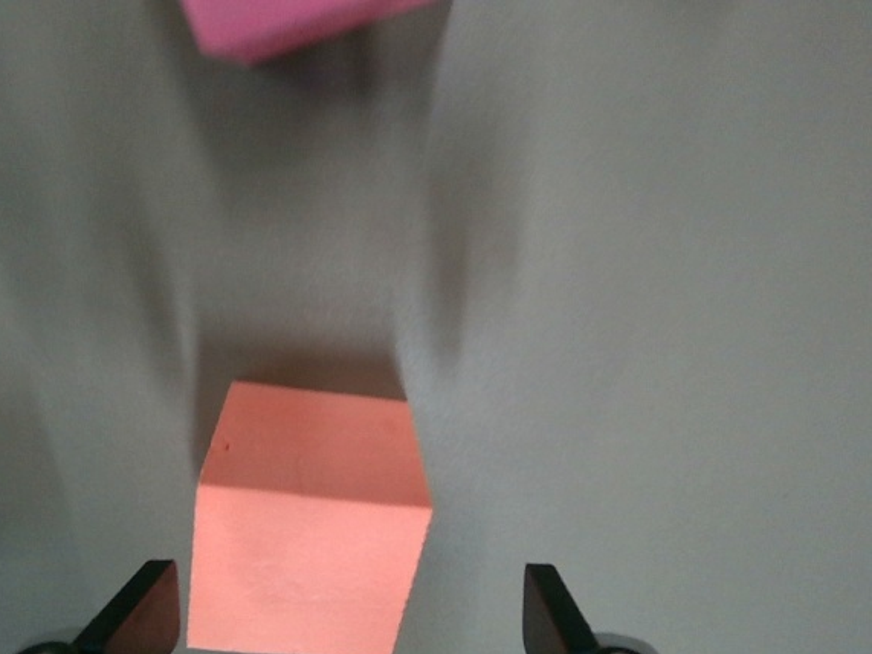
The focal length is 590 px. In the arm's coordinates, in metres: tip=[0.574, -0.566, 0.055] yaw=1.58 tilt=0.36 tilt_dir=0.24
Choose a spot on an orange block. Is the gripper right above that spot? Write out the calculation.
Orange block: at (310, 520)
Spot straight below the gripper: (351, 595)
Offset right in the picture ≈ -0.009 m
Offset up in the picture ≈ 0.026 m
Picture right, in the arm's axes = (cos(yaw), sin(yaw)) = (cos(1.58), sin(1.58)) = (-0.009, 1.000)
Picture up, in the arm's axes = (-sin(yaw), cos(yaw)) = (-1.000, -0.009)
Move = offset right * picture right + offset up * picture up = -0.009 * (-0.009, 1.000) + 0.026 * (-1.000, -0.009) = (-0.026, -0.009) m
Goal = tip + move = (0.574, -0.566) + (-0.026, -0.009) = (0.548, -0.575) m
Distance to move = sqrt((-0.026)^2 + (-0.009)^2) = 0.028 m
Lined up (within 0.02 m)? 0.028 >= 0.02, so no
